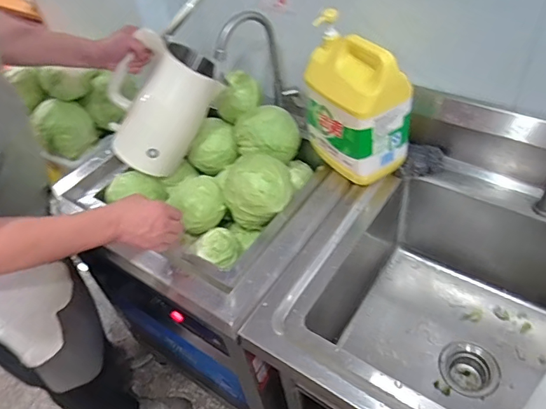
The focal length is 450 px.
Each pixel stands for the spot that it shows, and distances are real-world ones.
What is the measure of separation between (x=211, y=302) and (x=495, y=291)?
25.26 inches

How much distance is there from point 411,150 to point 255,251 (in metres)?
0.40

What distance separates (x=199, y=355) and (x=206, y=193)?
41.2 cm

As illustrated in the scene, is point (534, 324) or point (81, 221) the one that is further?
point (534, 324)

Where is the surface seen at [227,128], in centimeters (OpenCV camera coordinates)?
(-10.7, -18.0, 106.4)

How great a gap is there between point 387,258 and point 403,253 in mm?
42

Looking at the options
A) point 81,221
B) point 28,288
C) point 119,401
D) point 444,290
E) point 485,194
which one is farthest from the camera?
point 119,401

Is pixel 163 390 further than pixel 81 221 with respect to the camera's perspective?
Yes

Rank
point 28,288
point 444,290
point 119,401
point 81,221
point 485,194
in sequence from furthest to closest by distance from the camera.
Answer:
point 119,401
point 444,290
point 485,194
point 28,288
point 81,221

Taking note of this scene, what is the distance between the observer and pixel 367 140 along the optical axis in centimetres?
82.8

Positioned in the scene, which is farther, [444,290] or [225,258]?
[444,290]

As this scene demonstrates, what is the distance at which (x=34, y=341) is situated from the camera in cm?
82.8

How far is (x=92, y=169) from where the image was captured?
111.0 centimetres

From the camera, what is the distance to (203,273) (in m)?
0.84

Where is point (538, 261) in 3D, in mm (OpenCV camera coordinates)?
(548, 118, 921)

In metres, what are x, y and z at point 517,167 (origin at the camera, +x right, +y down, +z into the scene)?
(0.490, -0.073, 0.893)

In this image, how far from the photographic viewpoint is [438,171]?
941mm

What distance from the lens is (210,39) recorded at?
117.6 cm

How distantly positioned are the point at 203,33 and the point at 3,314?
794 mm

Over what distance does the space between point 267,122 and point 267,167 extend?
0.519ft

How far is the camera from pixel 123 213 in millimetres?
738

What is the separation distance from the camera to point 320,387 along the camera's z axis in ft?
2.20

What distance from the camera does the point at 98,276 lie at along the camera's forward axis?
1.15 metres
